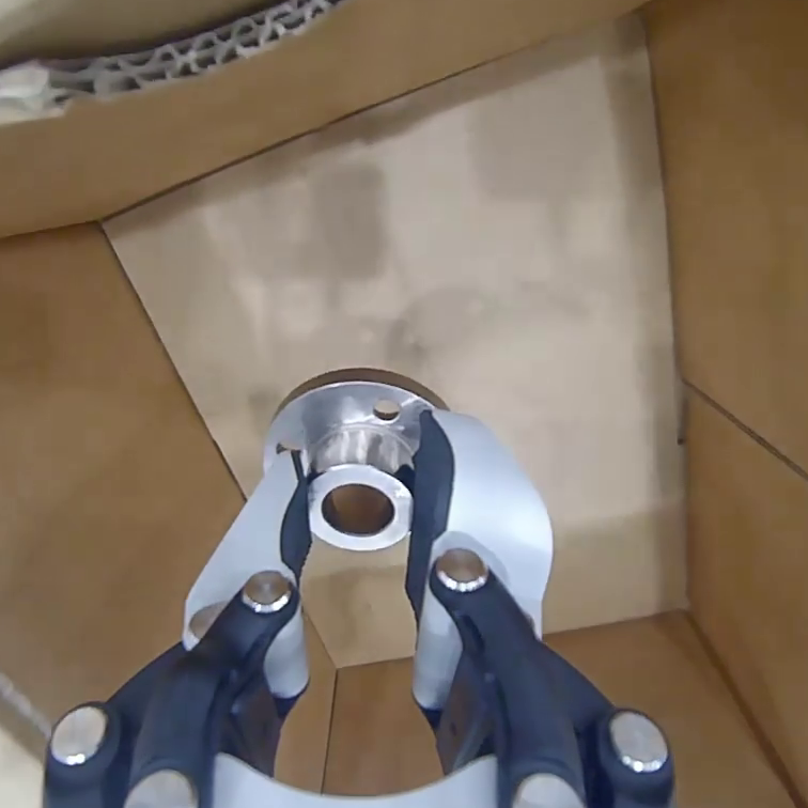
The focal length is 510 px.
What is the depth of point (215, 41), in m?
0.076
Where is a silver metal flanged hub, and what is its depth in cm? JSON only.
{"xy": [353, 426], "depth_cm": 12.5}
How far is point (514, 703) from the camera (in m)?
0.066
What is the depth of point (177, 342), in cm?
23.2
